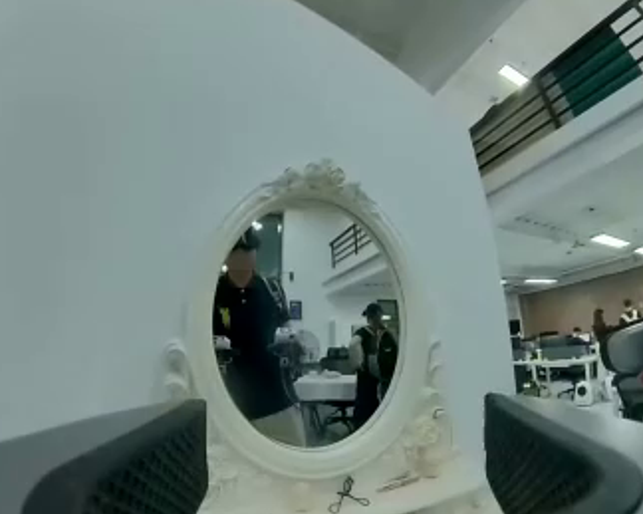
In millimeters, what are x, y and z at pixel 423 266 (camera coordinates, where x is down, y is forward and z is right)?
(30, 870, 308)

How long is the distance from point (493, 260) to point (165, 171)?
111.1 centimetres

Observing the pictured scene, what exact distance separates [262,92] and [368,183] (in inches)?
16.64

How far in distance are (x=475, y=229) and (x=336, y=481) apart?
0.952 m

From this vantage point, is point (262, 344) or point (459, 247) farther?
point (459, 247)

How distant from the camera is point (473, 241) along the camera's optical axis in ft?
3.350

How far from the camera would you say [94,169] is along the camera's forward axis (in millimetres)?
594

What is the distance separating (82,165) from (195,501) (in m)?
0.780

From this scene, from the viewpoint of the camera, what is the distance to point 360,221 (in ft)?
2.554

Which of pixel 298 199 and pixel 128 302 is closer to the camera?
pixel 128 302

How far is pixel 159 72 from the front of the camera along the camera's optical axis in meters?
0.719

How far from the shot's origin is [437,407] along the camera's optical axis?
0.676m

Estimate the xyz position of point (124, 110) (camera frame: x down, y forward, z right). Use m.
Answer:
(-0.369, 0.654, -0.508)

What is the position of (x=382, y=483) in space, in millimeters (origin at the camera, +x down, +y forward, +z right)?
(490, 548, 122)

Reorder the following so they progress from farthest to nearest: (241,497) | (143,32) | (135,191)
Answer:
(143,32) → (135,191) → (241,497)

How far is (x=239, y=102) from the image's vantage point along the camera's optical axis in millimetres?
789

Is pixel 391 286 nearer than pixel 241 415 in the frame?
No

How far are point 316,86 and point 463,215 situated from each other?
0.702 metres

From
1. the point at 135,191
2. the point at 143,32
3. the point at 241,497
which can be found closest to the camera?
the point at 241,497

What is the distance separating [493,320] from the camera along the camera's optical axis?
0.934 meters

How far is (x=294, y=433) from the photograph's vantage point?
598 millimetres

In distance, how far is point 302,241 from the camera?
2.486 ft

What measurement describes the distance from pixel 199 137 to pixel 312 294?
1.602ft
